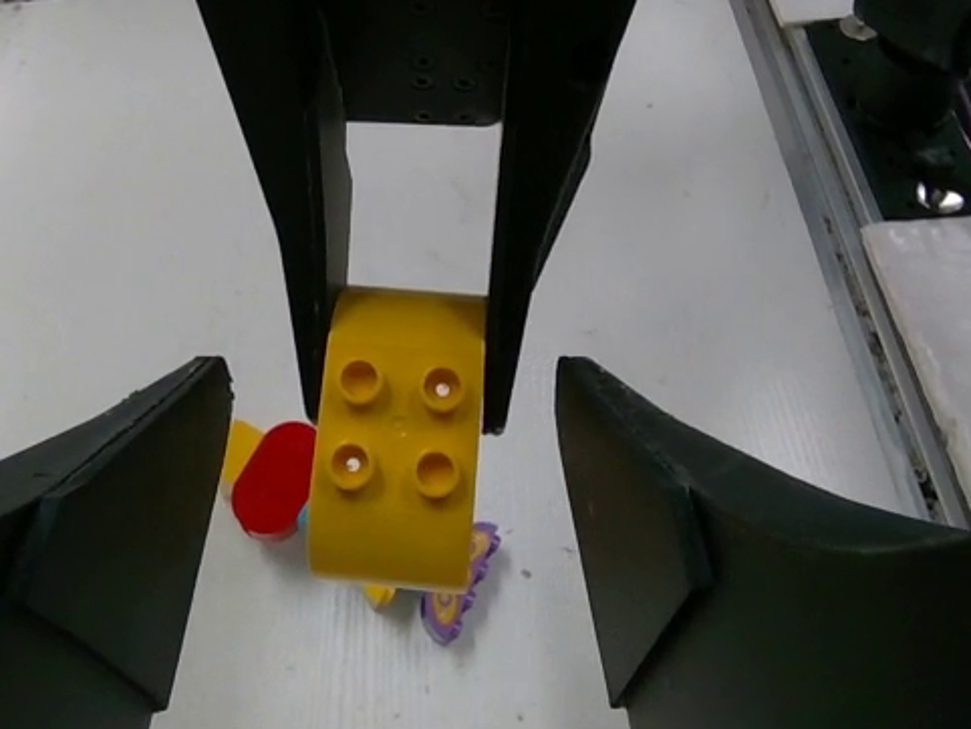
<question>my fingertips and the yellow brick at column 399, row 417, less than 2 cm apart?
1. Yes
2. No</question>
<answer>1</answer>
